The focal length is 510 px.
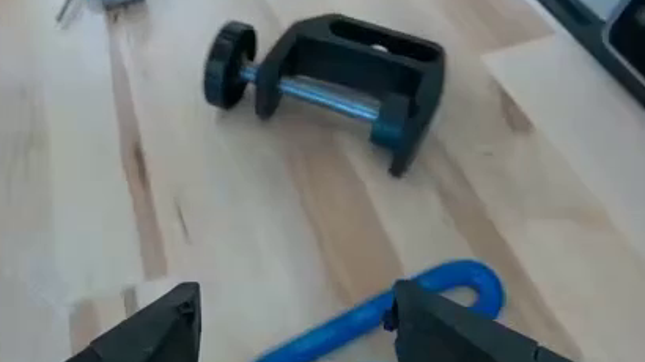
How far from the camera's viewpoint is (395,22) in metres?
0.29

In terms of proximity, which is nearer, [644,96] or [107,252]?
[107,252]

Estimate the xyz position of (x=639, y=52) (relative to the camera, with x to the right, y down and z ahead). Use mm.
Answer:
(142, -57, 254)

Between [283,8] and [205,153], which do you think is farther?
[283,8]

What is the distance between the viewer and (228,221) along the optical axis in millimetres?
215

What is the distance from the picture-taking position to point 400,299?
103 millimetres

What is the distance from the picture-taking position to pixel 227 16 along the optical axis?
0.971 ft

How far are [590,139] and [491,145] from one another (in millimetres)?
44

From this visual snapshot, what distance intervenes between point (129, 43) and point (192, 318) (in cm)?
23.5

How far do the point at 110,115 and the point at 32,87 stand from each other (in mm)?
53

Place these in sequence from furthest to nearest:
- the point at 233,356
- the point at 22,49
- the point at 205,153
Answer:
the point at 22,49 → the point at 205,153 → the point at 233,356

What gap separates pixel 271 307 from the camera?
0.635 feet

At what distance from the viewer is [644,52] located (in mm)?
252

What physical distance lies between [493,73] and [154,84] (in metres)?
0.17

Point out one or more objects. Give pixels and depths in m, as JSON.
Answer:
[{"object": "blue handle", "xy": [335, 337], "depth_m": 0.183}]

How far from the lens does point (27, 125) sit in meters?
0.24

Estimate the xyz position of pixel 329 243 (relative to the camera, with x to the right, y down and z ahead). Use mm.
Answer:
(2, 26, 211)

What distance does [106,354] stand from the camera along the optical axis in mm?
66
